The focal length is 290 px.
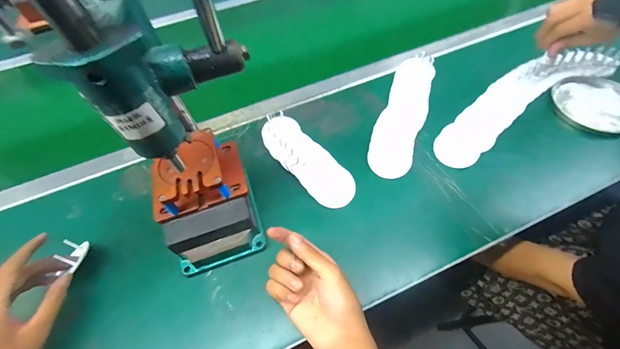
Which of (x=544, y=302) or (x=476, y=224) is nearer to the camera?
(x=476, y=224)

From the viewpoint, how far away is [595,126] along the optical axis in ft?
1.490

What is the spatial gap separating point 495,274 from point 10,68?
1111 millimetres

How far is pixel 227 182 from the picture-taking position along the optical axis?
14.26 inches

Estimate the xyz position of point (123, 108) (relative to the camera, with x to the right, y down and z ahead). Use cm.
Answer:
(-13.3, -4.7, 20.7)

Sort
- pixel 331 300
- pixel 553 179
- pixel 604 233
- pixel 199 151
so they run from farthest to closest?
pixel 604 233
pixel 553 179
pixel 199 151
pixel 331 300

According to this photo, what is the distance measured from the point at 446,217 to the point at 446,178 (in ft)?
0.190

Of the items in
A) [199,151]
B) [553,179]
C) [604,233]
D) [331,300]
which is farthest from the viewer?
[604,233]

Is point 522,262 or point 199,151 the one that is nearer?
point 199,151

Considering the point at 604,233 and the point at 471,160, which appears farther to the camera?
the point at 604,233

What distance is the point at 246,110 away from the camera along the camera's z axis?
1.741ft

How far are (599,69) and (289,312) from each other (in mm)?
658

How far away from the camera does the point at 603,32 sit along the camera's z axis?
41.7cm

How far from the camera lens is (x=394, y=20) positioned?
0.857 meters

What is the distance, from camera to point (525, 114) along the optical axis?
472 mm

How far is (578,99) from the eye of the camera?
0.482 meters

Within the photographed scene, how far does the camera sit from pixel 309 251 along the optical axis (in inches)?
12.04

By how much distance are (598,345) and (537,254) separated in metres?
0.207

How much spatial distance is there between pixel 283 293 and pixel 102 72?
24.9 cm

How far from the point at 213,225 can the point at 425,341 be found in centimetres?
109.8

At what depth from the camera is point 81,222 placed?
425 mm

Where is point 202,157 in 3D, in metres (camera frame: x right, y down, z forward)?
(-0.128, -0.020, 0.346)

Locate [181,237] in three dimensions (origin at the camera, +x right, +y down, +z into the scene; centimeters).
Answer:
(-14.8, 7.3, 33.4)
